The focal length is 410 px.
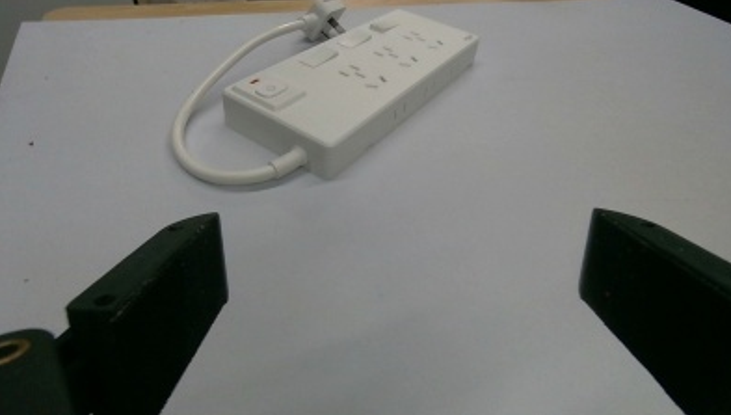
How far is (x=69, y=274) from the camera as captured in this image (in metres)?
0.173

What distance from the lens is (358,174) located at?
0.792 ft

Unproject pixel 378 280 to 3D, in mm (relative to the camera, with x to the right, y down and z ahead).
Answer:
(6, 34, 190)

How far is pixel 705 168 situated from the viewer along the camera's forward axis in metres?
0.289

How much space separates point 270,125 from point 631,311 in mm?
200

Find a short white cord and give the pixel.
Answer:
(179,134)

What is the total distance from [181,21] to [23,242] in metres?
0.262

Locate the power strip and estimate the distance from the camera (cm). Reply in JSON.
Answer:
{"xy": [352, 84], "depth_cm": 26.6}

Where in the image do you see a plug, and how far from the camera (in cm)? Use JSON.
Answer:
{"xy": [326, 13], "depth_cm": 33.6}

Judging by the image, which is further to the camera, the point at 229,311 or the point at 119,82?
the point at 119,82

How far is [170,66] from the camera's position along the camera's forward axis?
0.306 meters

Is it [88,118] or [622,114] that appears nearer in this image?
[88,118]

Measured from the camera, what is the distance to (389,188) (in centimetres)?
23.6

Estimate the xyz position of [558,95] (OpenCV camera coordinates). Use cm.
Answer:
(16.4, -9.5, 34.3)

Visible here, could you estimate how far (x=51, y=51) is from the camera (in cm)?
30.3

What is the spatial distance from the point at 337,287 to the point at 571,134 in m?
0.222

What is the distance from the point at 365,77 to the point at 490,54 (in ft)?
0.570

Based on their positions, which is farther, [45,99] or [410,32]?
[410,32]

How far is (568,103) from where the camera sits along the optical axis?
1.101 feet

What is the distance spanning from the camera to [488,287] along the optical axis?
0.193 m
